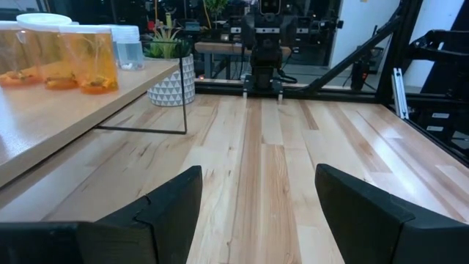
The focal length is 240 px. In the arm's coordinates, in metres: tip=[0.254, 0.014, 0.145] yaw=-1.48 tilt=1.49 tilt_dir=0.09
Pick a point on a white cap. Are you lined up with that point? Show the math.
White cap: pixel (37, 21)
Spot straight below the gripper: below the picture
Offset right in the picture ≈ -0.215 m
Offset up in the picture ≈ 0.171 m
Picture right, in the arm's axes = (cos(yaw), sin(yaw)) = (cos(-1.48), sin(-1.48)) = (0.091, -0.996)
Picture up, in the arm's axes = (-sin(yaw), cos(yaw)) = (0.996, 0.091)
Move = offset right × picture right + offset up × picture up = -0.215 × (0.091, -0.996) + 0.171 × (0.996, 0.091) = (0.151, 0.230) m
New position = tip + move = (0.254, 0.014) + (0.151, 0.230) = (0.405, 0.244) m
Length of the move = √(0.151² + 0.230²) = 0.275 m
Lined up (within 0.02 m)? 0.275 ≥ 0.02, so no
